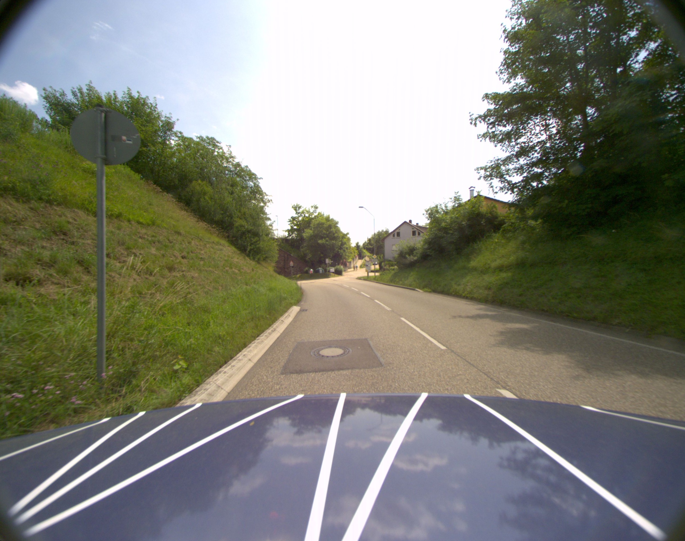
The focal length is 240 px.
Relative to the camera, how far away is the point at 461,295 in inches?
486

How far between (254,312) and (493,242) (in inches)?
552

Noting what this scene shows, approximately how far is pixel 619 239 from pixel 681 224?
120 cm

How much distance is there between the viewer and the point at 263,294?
9.95 meters

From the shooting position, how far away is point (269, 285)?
12.2m

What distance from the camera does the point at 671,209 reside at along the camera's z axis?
7.22 m

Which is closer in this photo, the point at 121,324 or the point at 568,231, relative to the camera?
the point at 121,324

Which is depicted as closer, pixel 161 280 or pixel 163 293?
pixel 163 293

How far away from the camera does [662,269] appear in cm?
602

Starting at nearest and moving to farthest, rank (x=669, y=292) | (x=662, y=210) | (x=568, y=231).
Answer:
(x=669, y=292)
(x=662, y=210)
(x=568, y=231)

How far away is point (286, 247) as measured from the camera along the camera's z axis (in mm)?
52979

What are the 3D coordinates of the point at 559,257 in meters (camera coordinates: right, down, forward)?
(8.02, -0.59, 8.95)

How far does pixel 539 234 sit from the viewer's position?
11.7 meters

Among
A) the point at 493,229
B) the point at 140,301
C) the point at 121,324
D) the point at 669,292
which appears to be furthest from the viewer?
the point at 493,229

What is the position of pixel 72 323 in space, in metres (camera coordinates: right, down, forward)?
(-3.77, 0.70, 3.33)

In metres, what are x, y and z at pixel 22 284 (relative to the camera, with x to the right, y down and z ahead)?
(-4.44, 0.16, 3.32)

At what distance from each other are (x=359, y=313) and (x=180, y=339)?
6.56m

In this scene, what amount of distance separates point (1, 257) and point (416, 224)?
208 ft

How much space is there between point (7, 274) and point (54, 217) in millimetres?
3061

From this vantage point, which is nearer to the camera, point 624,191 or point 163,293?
point 163,293

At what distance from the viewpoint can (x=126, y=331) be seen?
3093mm

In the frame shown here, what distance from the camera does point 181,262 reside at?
8103mm

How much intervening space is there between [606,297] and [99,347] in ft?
34.5
